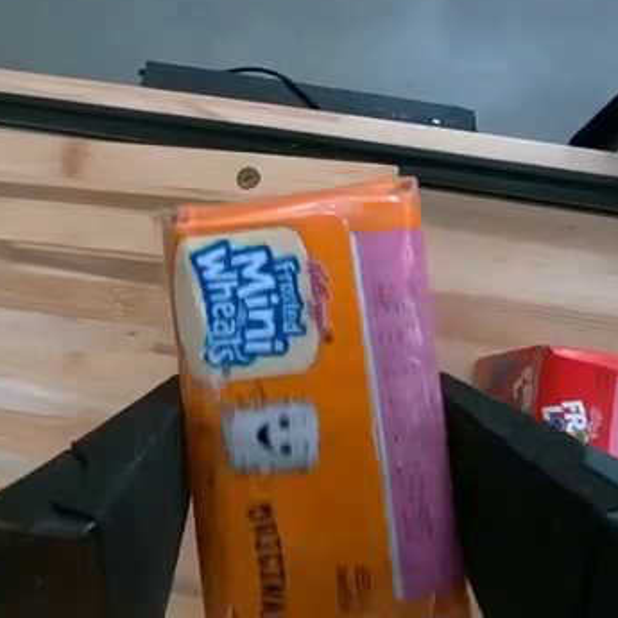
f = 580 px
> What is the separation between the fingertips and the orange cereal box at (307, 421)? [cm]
2.4 cm
